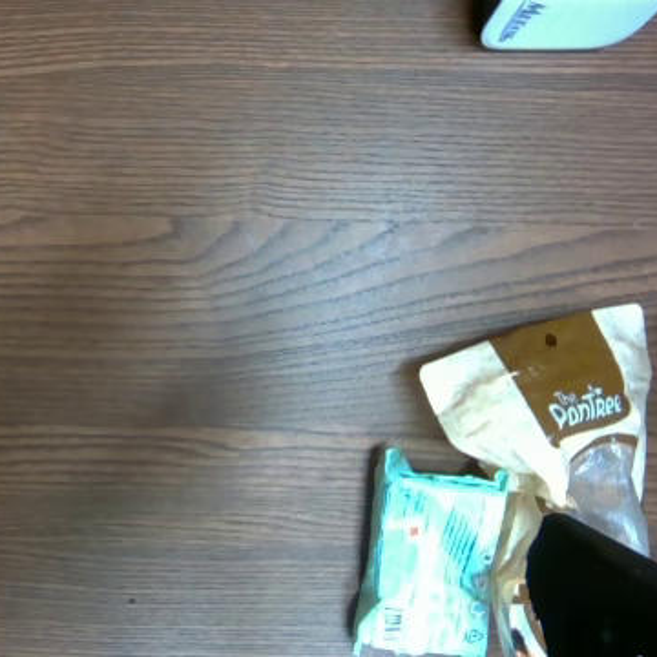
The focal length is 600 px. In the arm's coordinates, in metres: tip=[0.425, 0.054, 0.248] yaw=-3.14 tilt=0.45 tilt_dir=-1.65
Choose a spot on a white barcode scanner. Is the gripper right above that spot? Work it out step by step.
White barcode scanner: pixel (557, 33)
Spot straight below the gripper: (222, 385)
Gap right in the picture ≈ 0.183 m
Gap up in the picture ≈ 0.199 m
Picture right, in the arm's axes = (cos(yaw), sin(yaw)) = (cos(-3.14), sin(-3.14)) = (-1.000, -0.002)
Picture up, in the arm's axes = (-sin(yaw), cos(yaw)) = (0.002, -1.000)
Move = gap right * picture right + gap up * picture up = 0.183 * (-1.000, -0.002) + 0.199 * (0.002, -1.000) = (-0.183, -0.199) m
Goal = tip + move = (0.425, 0.054) + (-0.183, -0.199) = (0.242, -0.145) m
Distance to move = sqrt((-0.183)^2 + (-0.199)^2) = 0.270 m
Lined up (within 0.02 m)? 0.270 >= 0.02, so no
